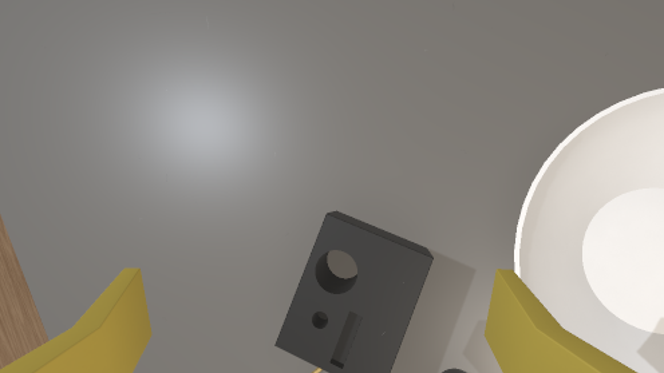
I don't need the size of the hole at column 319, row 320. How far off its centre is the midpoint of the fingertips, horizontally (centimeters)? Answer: 4.7
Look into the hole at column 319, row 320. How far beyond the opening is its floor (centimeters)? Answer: 1.9
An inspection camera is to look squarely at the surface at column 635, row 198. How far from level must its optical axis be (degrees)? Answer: 89
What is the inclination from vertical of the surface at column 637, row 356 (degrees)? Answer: 51
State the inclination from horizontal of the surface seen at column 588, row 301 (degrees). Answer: 38
